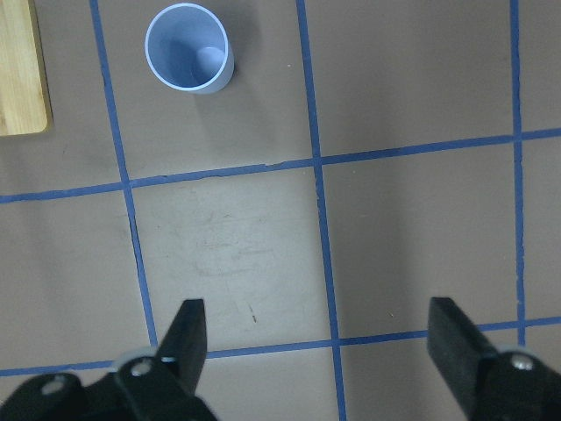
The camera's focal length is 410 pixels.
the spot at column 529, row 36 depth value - 46.7 cm
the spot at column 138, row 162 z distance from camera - 50.3 cm
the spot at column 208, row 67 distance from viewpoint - 48.4 cm
